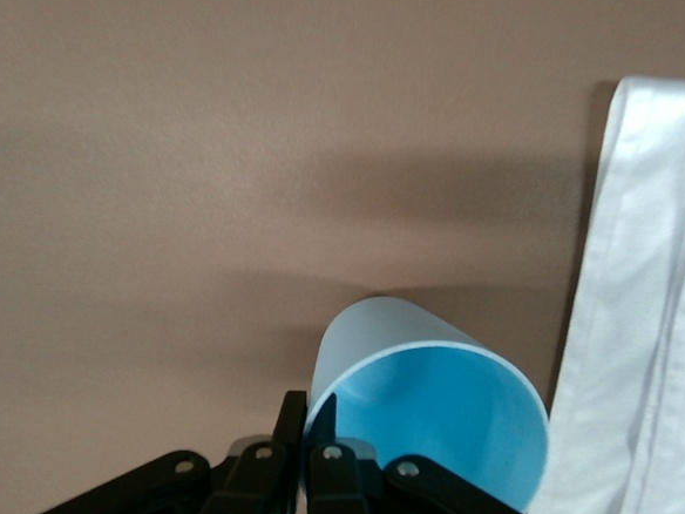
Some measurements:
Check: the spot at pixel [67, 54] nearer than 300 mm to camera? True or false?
true
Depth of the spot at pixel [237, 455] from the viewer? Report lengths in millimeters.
120 mm
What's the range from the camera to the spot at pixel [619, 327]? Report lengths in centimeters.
21.9 cm
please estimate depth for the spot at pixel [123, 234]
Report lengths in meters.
0.224 m
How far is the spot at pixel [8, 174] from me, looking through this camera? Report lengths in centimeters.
22.1 cm
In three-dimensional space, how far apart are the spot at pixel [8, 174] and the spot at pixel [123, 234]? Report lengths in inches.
2.5 in
